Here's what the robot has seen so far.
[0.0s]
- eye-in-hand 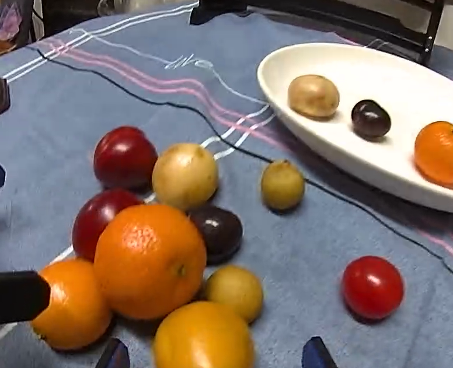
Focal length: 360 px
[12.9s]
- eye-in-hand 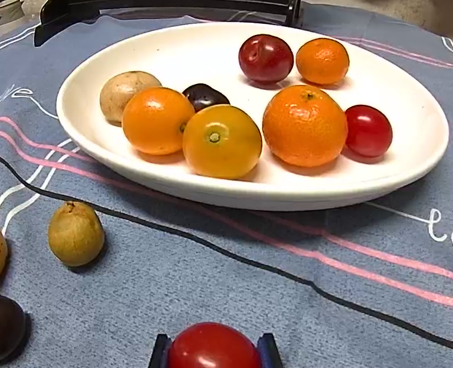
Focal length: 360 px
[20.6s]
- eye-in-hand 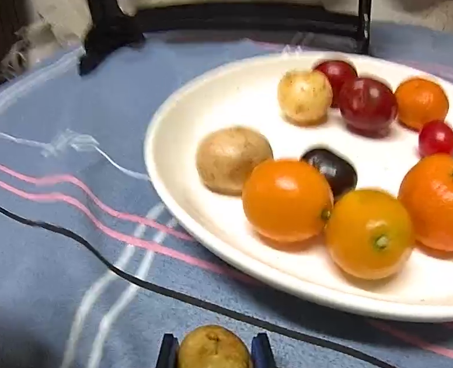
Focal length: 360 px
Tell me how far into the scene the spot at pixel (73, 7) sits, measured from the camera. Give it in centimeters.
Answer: ~122.6cm
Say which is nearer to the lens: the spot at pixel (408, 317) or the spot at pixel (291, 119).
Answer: the spot at pixel (408, 317)
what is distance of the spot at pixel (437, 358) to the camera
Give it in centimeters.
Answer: ~11.4cm
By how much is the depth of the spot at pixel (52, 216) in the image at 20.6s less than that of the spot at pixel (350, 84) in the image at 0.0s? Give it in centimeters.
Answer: 14.9cm
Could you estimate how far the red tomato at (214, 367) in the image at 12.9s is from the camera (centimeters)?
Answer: ~9.3cm
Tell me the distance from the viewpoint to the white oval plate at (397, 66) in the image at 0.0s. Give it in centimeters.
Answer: ~35.2cm
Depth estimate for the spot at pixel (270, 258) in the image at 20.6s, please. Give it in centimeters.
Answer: ~15.3cm
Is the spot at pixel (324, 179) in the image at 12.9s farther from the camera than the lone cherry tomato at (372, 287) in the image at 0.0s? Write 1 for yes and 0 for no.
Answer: 1
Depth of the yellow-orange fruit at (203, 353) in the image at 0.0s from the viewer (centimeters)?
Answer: ~10.6cm
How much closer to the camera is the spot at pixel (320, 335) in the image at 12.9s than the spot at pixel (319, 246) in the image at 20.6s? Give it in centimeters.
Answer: 3.7cm
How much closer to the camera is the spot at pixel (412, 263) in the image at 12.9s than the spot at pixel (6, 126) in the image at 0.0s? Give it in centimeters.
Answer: 13.8cm
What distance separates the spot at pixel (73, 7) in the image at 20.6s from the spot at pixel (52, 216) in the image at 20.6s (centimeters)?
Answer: ~137.2cm
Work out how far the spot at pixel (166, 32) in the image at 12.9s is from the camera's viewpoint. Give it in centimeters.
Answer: ~30.5cm
